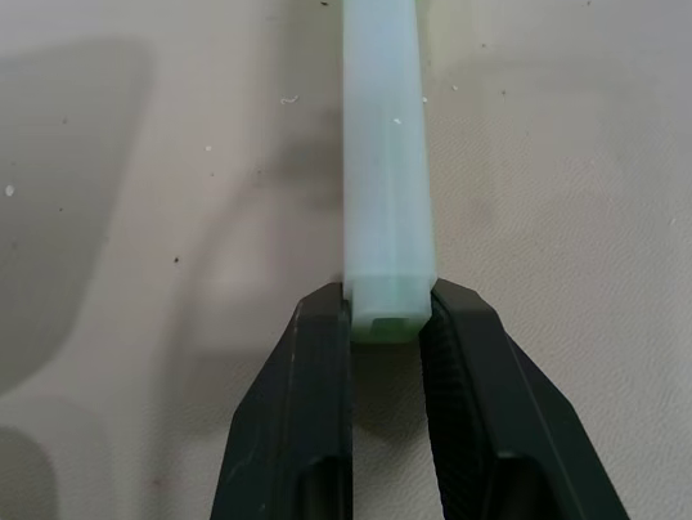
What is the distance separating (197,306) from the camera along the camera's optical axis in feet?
0.34

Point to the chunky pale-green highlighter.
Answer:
(386, 157)

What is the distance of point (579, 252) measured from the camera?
0.347ft

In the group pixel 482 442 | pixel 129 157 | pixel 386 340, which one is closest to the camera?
pixel 482 442

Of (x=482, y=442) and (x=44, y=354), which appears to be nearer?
(x=482, y=442)

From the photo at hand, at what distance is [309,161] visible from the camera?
11.8 centimetres

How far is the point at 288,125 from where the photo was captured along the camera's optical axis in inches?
4.79

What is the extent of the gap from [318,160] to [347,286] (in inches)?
1.71

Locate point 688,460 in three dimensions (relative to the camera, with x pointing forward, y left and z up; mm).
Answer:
(89, -60, -35)

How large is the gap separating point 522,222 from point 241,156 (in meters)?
0.07

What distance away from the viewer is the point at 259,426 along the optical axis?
63mm

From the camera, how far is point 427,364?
0.08m

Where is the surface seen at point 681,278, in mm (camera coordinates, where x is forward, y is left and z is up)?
(104, -69, -4)

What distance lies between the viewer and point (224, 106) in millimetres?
124

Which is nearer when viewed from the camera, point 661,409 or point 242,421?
point 242,421

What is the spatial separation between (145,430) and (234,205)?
5.0 centimetres

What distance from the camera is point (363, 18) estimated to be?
0.10 m

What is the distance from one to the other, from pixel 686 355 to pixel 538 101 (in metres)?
0.06
